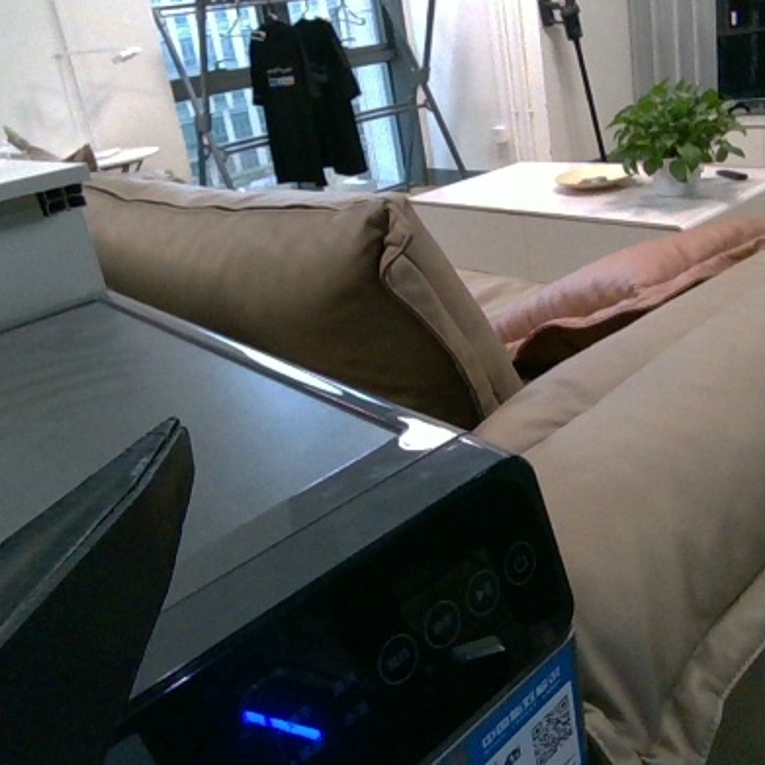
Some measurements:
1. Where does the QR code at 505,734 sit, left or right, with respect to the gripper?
right
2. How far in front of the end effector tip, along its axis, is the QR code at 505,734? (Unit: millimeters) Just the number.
120
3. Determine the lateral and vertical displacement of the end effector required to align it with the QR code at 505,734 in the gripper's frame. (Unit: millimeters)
right by 25 / down by 262
